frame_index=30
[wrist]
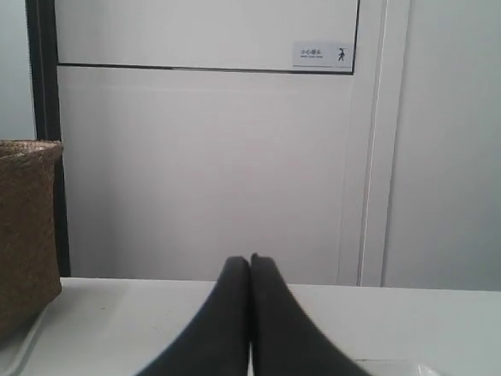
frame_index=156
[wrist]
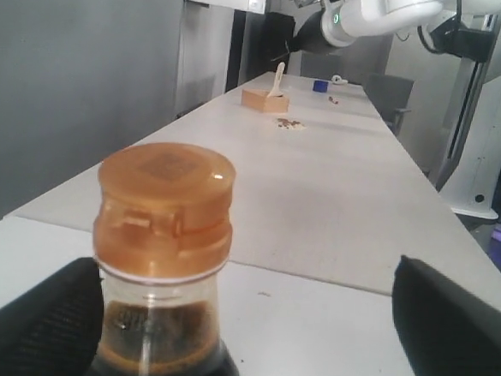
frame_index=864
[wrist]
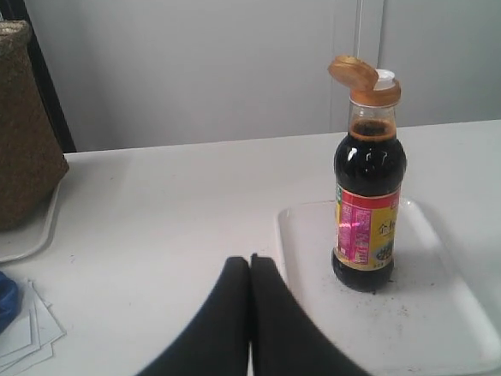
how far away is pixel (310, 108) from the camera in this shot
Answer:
about 113.0 cm
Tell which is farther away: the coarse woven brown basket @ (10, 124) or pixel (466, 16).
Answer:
pixel (466, 16)
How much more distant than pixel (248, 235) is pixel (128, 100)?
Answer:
about 58.7 cm
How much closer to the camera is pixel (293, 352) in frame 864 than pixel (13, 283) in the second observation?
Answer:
36.2 cm
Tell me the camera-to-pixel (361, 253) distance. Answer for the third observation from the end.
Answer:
about 111.4 cm
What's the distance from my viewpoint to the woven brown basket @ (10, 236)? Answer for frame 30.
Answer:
about 53.0 cm
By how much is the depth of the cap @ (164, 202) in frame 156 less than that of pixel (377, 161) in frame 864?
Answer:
26.4 cm
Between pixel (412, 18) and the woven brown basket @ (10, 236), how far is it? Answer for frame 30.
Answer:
about 92.9 cm
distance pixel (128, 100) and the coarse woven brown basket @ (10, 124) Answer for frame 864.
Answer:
about 62.4 cm
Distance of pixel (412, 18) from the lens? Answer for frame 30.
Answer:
about 97.9 cm
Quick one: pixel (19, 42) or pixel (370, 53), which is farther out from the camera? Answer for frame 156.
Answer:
pixel (370, 53)
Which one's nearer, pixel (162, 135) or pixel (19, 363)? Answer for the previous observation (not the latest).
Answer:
pixel (19, 363)
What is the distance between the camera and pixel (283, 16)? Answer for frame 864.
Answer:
about 99.6 cm
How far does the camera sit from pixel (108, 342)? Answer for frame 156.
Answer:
about 12.3 cm
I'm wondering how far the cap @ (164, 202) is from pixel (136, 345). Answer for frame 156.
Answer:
about 4.4 cm
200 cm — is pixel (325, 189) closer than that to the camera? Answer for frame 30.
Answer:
yes
